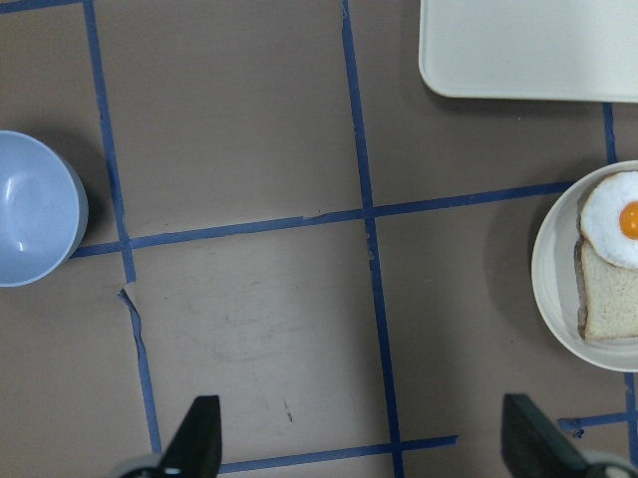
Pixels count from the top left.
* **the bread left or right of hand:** right
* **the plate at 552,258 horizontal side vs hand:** right
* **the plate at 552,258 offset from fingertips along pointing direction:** 28.9 centimeters
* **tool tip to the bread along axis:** 27.7 centimeters
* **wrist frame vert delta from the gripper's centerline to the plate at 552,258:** 0.8 centimeters up
